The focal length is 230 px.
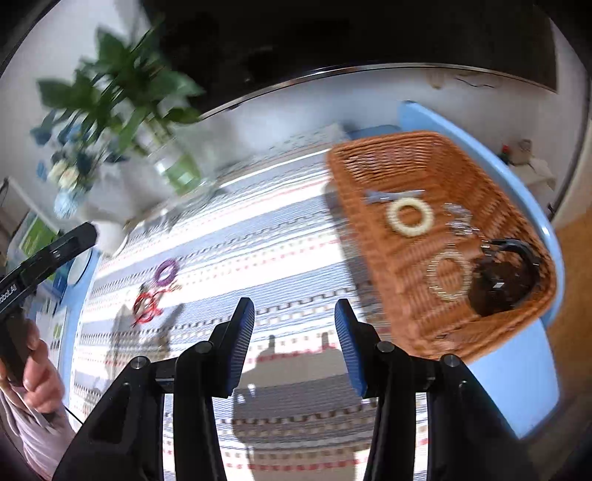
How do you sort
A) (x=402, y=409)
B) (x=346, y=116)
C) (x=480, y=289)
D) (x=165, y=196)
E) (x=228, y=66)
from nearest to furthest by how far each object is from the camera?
(x=402, y=409)
(x=480, y=289)
(x=228, y=66)
(x=346, y=116)
(x=165, y=196)

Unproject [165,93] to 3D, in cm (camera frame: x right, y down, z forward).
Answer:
(-17.0, -20.0, 21.1)

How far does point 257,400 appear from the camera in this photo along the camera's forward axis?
0.191 m

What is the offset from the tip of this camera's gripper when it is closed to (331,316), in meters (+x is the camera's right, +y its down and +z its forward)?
(0.037, 0.036, 0.097)

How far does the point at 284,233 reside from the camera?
317 millimetres

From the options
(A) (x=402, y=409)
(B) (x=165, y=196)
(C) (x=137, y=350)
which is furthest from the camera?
(B) (x=165, y=196)

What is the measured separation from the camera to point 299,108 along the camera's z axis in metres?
0.394

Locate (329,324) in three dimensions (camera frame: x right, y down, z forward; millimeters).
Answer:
(35, 80, 222)

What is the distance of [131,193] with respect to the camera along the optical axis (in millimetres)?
475

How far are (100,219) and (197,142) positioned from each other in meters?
0.296

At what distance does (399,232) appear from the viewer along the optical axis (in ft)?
0.767

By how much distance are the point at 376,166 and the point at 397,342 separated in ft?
0.828

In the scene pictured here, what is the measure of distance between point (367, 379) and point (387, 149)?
307 mm

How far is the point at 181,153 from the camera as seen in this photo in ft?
1.140

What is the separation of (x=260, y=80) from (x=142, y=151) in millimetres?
234

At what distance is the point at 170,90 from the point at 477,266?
422 mm

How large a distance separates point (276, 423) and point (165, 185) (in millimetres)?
537

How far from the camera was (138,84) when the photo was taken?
0.214 m

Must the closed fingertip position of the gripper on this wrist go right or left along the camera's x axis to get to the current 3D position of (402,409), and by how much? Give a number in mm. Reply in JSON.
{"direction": "right", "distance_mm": 29}

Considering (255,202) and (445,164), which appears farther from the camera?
(255,202)

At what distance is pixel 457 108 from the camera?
37.7 centimetres

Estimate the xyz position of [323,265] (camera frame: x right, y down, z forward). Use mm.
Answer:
(34, 23, 267)

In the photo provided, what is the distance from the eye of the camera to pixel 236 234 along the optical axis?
345mm

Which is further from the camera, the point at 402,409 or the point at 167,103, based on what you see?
the point at 167,103

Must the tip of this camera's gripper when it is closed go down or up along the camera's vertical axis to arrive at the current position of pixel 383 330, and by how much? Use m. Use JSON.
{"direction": "down", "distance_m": 0.046}

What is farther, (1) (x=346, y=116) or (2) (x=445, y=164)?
(1) (x=346, y=116)

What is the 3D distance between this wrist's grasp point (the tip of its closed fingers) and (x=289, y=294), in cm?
13.0
